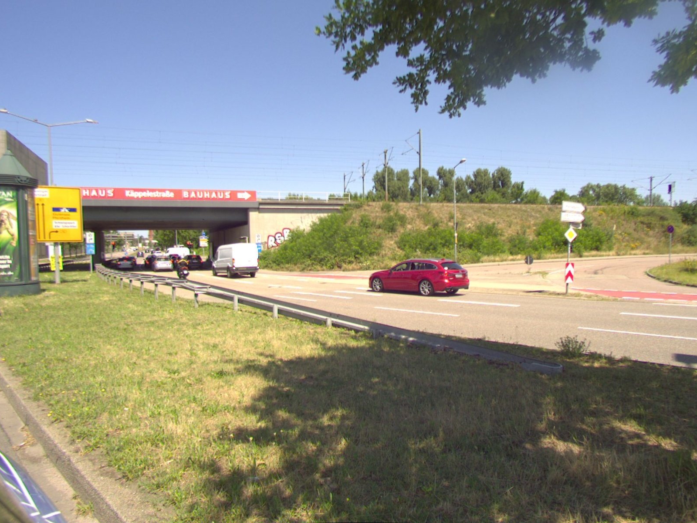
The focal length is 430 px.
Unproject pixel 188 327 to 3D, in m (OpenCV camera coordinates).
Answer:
(-3.29, 1.32, 9.07)

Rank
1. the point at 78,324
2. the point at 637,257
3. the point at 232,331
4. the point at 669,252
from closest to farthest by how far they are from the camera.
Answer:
the point at 232,331
the point at 78,324
the point at 637,257
the point at 669,252

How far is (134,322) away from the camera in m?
9.97

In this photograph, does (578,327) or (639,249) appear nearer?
(578,327)

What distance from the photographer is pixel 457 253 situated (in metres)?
38.9

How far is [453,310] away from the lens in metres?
12.9

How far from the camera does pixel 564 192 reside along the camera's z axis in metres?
67.5

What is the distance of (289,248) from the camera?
1625 inches

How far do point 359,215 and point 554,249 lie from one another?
2088cm

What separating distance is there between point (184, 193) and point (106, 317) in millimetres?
34562

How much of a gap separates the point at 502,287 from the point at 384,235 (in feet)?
72.5

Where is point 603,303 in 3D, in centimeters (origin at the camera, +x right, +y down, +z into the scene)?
(831, 132, 1392)

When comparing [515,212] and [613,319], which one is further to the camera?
[515,212]

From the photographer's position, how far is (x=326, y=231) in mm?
41860

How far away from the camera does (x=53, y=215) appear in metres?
24.7

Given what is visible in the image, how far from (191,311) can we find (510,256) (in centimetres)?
3618

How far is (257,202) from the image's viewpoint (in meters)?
45.9

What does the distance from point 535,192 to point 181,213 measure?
51.5 metres

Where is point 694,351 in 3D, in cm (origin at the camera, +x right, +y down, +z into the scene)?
(520, 131, 638)

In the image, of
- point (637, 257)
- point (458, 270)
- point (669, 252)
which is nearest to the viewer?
point (458, 270)

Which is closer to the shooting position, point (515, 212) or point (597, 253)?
point (597, 253)

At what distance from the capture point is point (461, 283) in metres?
15.9

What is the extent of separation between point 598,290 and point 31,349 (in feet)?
66.6
